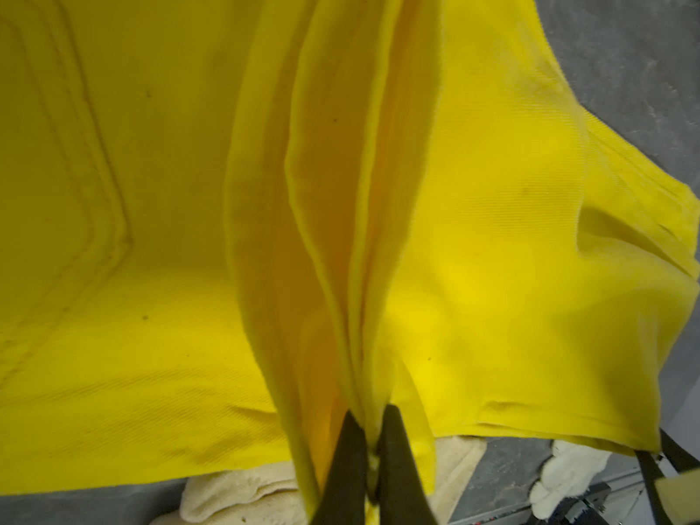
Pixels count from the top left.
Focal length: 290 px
What depth does the camera see the spot at pixel column 457, row 367 at? I need it in inches.
Answer: 7.0 inches
How far from the camera would you say the spot at pixel column 44, row 180 is? I need it in inches.
Answer: 3.8 inches
Range to the spot at pixel column 64, row 39? I need it in inches.
Answer: 3.5 inches
